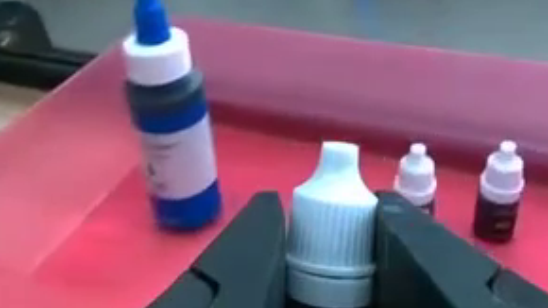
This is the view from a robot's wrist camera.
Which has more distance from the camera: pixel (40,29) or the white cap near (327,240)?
pixel (40,29)

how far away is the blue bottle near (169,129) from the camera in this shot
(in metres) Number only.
0.265

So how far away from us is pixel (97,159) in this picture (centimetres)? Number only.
32.0

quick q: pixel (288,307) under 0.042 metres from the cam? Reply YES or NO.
NO

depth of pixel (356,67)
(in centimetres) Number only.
31.7

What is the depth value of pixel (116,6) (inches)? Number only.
100.0

